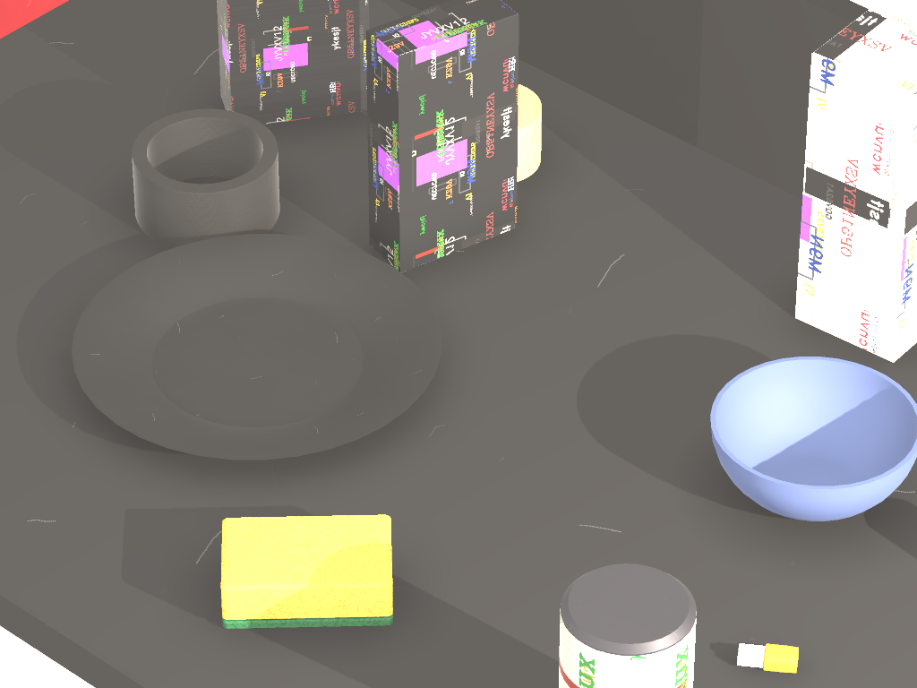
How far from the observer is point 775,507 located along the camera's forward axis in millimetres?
2415

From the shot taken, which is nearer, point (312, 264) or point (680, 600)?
point (680, 600)

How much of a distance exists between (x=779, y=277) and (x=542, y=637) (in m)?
0.382

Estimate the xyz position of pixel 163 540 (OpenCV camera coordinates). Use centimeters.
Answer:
(-17.5, 11.7, 243.1)

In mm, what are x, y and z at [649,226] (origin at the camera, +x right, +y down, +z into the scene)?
(125, -77, 2682)

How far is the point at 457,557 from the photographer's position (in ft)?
7.935

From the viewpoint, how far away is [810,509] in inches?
94.60

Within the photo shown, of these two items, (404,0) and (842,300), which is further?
(404,0)

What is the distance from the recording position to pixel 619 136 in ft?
9.066

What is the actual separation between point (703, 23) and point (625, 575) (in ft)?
2.069

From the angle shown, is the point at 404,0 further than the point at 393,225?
Yes

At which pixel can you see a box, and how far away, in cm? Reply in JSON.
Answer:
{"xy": [862, 187], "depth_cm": 250.7}

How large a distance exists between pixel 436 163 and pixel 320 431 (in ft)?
0.702

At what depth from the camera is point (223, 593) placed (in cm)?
235.1

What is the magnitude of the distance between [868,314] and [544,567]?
294mm

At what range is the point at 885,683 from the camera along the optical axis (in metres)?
2.331

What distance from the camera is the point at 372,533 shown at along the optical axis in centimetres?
238.6

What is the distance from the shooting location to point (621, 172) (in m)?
2.730
